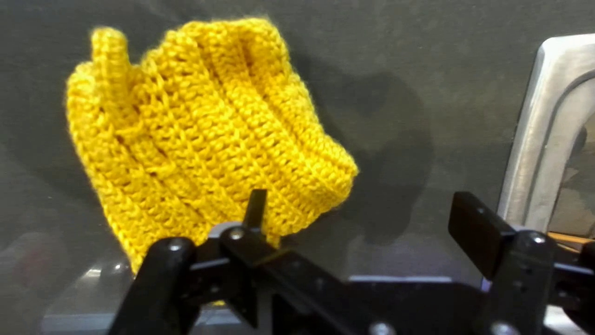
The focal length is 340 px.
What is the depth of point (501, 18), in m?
0.217
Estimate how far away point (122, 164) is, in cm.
19.7
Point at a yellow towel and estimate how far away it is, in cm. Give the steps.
Pixel: (197, 130)
Edge pixels: (89, 179), (303, 83)
Size in pixels = sqrt((303 - 89)^2 + (179 - 83)^2) = 235 px
Physical size ≈ 14.2 cm
Depth = focal length * physical size / size in pixels = 340 * 14.2 / 235 = 20.5 cm
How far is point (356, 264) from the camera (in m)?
0.295
